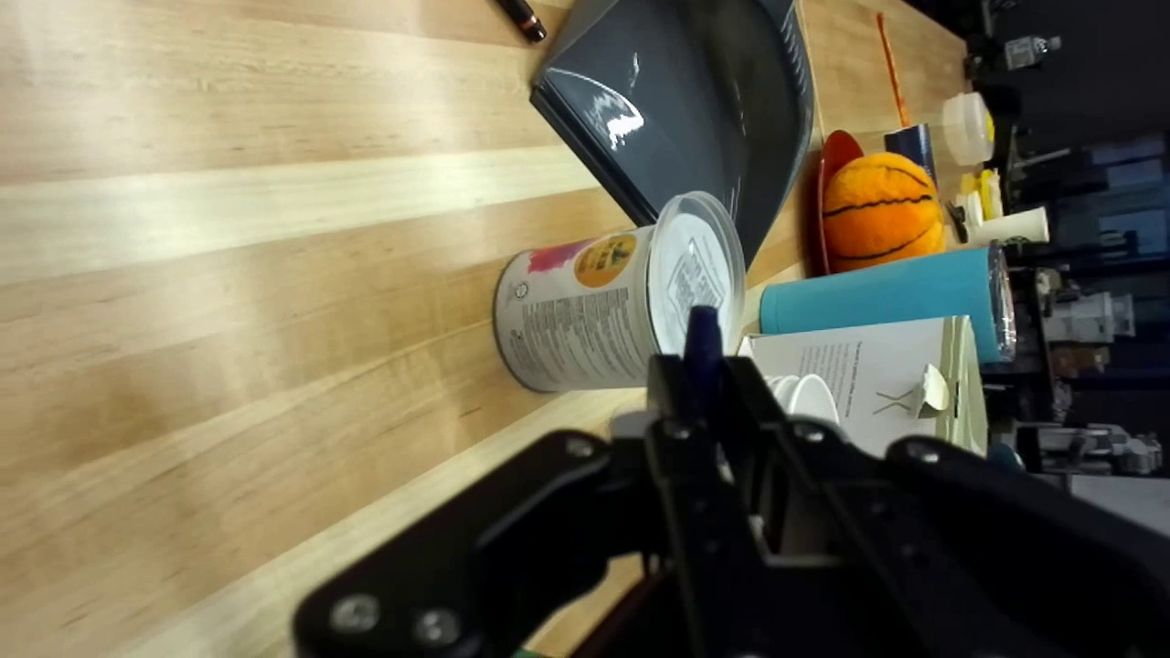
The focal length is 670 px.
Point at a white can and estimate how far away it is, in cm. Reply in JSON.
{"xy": [599, 295], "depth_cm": 28.1}
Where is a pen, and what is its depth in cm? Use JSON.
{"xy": [530, 26], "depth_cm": 34.9}
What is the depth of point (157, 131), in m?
0.21
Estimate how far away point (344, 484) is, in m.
0.25
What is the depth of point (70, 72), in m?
0.20
